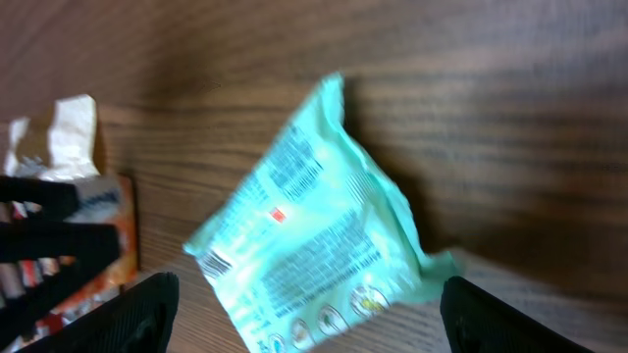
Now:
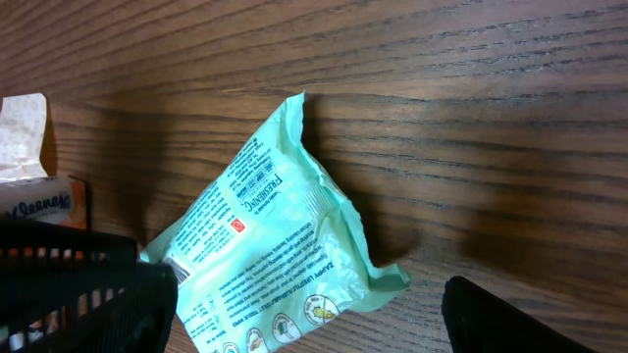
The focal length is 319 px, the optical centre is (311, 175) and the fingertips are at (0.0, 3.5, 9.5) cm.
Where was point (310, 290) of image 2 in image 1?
[357, 281]
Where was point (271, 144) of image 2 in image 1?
[310, 130]
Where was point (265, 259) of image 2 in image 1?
[308, 249]
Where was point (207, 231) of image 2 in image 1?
[247, 222]
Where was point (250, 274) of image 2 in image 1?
[293, 264]
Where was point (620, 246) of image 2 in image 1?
out of view
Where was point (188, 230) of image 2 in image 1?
[228, 221]
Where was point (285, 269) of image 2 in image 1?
[329, 259]
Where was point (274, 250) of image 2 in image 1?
[317, 240]
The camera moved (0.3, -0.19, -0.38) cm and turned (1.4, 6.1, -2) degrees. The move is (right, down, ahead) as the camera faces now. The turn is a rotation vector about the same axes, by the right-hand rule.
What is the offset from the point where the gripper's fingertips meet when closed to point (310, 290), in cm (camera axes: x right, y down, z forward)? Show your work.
Same point in image 1: (357, 281)
Lens distortion: small
Corrected for the turn = (357, 281) rotated by (-1.4, -6.1, 2) degrees = (319, 290)
Parallax in x = 319 - 310 = 9 px, too small to triangulate
Depth by eye ≈ 11.0 cm
Right of the camera = (x - centre x) · depth / focal length = (310 - 311) · 11.0 / 319 = 0.0 cm
Down from the camera = (y - centre y) · depth / focal length = (290 - 175) · 11.0 / 319 = 4.0 cm
From the fingertips = (right, down, depth) - fingertips = (0.0, 4.0, 11.0) - (0.0, 3.5, 9.5) = (0.0, 0.5, 1.5) cm
Between the fingers? maybe
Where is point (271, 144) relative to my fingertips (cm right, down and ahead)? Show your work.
Same point in image 1: (310, 130)
Lens distortion: small
Corrected for the turn = (310, 130) rotated by (-1.4, -6.1, 2) degrees = (277, 137)
Parallax in y = 137 - 144 = -7 px, too small to triangulate
Depth by eye ≈ 11.4 cm
Right of the camera = (x - centre x) · depth / focal length = (271 - 311) · 11.4 / 319 = -1.4 cm
Down from the camera = (y - centre y) · depth / focal length = (144 - 175) · 11.4 / 319 = -1.1 cm
From the fingertips = (right, down, depth) - fingertips = (-1.4, -1.1, 11.4) - (0.0, 3.5, 9.5) = (-1.4, -4.6, 1.9) cm
Between the fingers? no
